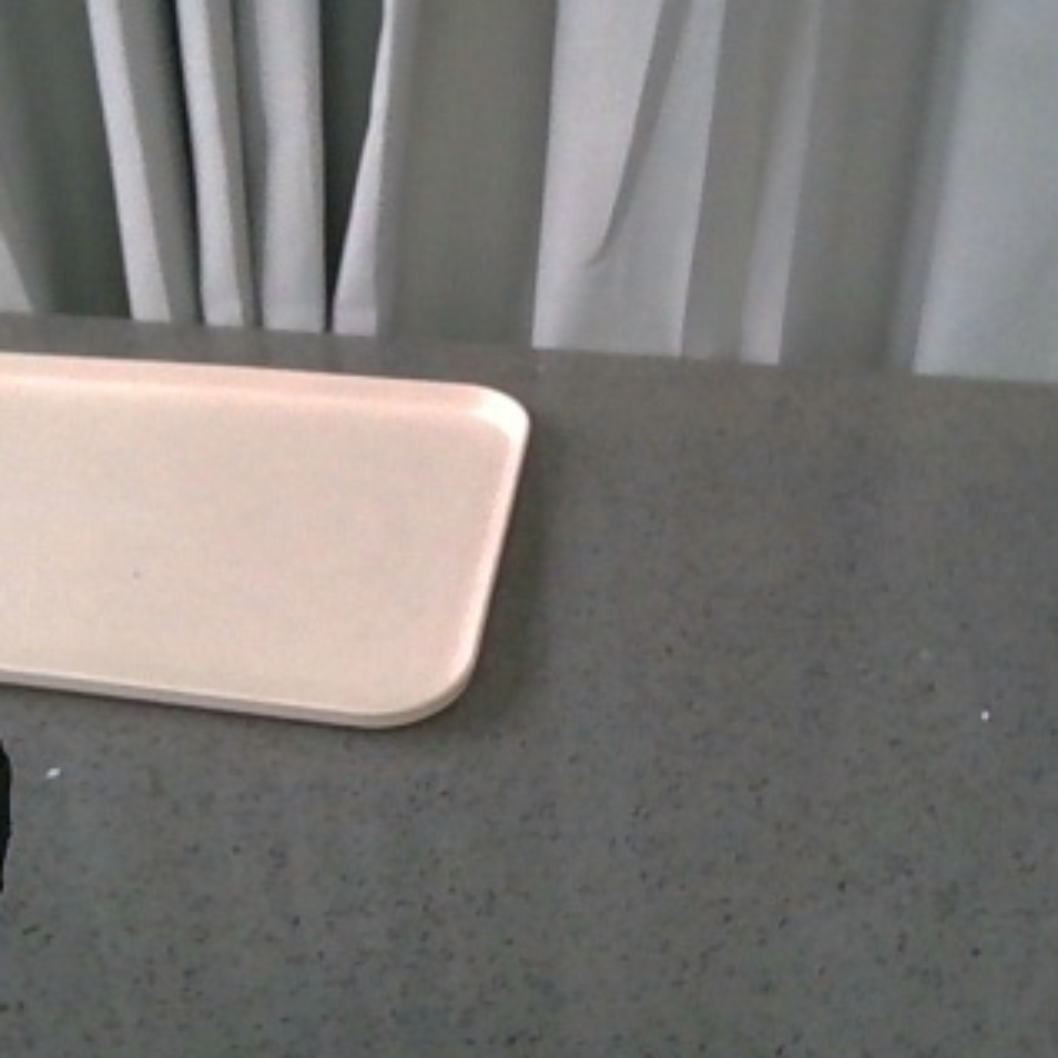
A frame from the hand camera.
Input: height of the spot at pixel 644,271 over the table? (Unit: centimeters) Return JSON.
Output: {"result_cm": 5.3}
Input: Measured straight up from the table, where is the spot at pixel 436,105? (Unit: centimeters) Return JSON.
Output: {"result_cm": 12.7}
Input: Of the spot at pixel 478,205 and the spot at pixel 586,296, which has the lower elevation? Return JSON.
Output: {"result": "spot at pixel 586,296"}
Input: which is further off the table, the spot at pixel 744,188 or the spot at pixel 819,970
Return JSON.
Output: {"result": "spot at pixel 744,188"}
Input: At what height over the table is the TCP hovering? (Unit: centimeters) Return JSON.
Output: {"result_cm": 24.0}
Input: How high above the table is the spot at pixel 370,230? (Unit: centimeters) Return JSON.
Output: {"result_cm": 6.4}
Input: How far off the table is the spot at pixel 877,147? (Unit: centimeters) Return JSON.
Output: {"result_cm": 11.4}
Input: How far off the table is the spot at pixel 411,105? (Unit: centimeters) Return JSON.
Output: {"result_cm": 12.9}
